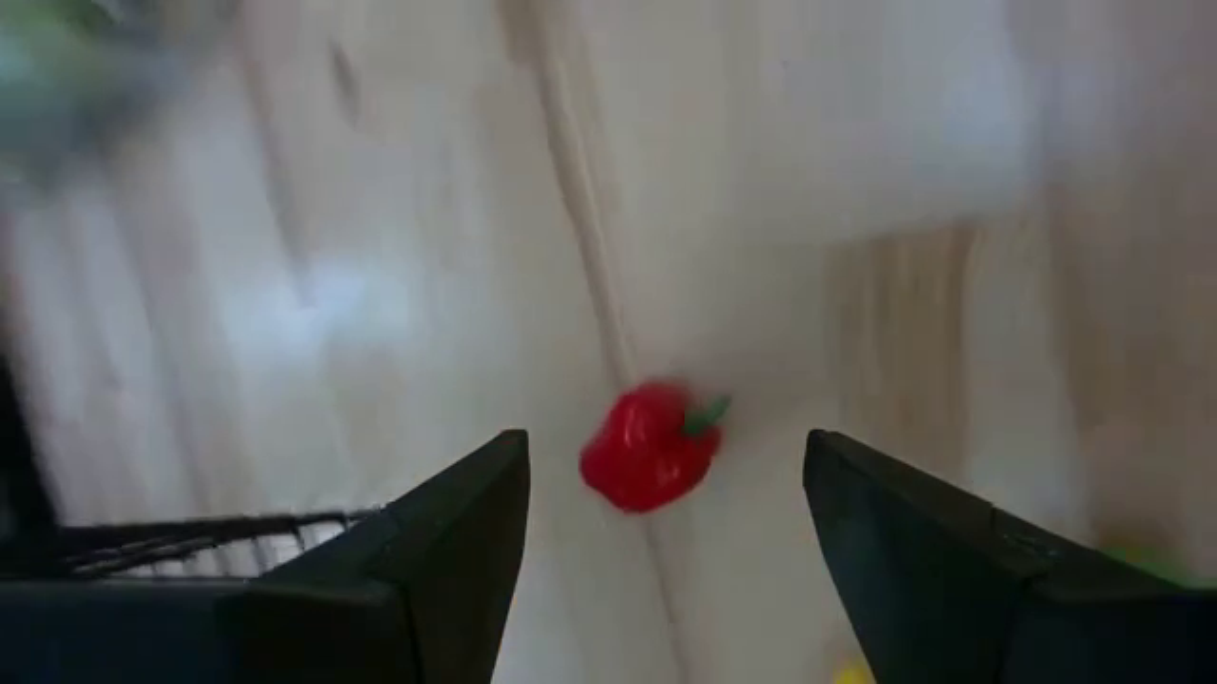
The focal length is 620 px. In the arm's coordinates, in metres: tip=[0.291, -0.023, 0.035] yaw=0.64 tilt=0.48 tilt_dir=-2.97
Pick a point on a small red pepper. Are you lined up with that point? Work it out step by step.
Small red pepper: at (649, 455)
Where the gripper would land: (738, 400)
Offset right in the image ≈ -0.014 m
Offset up in the image ≈ -0.009 m
Image right, in the arm's axes = (cos(yaw), sin(yaw)) = (cos(0.64), sin(0.64)) = (0.802, 0.597)
Image up, in the arm's axes = (-sin(yaw), cos(yaw)) = (-0.597, 0.802)
Move = offset right × image right + offset up × image up = -0.014 × (0.802, 0.597) + (-0.009) × (-0.597, 0.802) = (-0.006, -0.016) m
Goal = tip + move = (0.291, -0.023) + (-0.006, -0.016) = (0.285, -0.039) m
Distance to move = √((-0.006)² + (-0.016)²) = 0.017 m
Lined up (within 0.02 m)? 0.017 < 0.02, so yes
